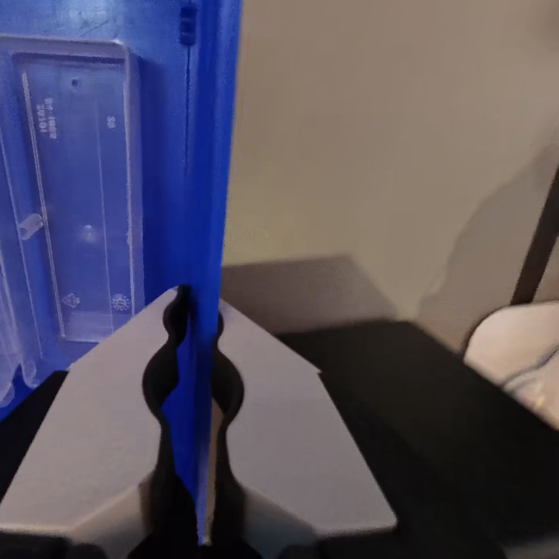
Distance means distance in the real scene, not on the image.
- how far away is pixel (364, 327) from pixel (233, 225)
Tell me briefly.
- It comes to 141 millimeters.
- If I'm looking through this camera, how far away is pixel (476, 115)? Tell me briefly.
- I'd estimate 346 millimeters.
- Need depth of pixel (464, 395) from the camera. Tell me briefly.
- The camera is 277 millimeters from pixel (464, 395).
